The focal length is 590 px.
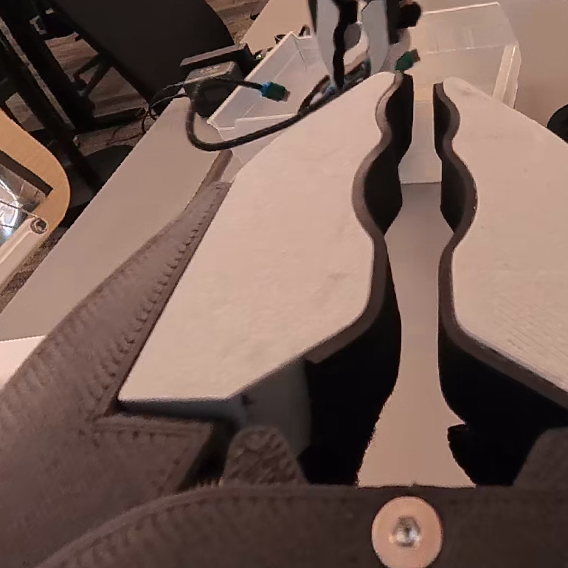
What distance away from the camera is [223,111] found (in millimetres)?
676

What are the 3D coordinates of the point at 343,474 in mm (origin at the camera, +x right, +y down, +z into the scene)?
(45, 112, 427)

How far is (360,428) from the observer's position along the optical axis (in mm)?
431

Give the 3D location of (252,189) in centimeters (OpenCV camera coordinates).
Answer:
(-0.4, -1.6, 9.7)

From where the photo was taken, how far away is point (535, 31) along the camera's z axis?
712 millimetres

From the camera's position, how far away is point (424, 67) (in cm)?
68.0

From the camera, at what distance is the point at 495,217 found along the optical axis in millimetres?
84

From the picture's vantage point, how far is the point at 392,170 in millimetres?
103

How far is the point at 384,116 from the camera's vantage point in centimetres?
10.5

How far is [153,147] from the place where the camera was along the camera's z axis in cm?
87.0

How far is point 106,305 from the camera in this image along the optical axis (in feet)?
0.281
